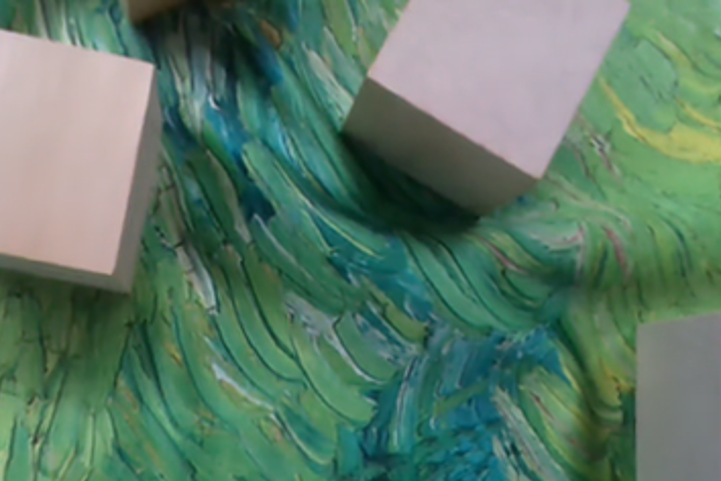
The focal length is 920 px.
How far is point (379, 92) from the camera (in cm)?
26.2
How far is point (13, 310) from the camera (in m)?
0.305
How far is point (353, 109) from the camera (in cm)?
28.6
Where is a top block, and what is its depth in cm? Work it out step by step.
Position in the image: (31, 184)
Edge pixels: (13, 267), (61, 46)
Span in pixels = √((61 − 13)² + (267 − 46)²) = 226 px
Real span ≈ 6.1 cm
Depth = focal length × real span / span in pixels = 920 × 6.1 / 226 = 24.8 cm
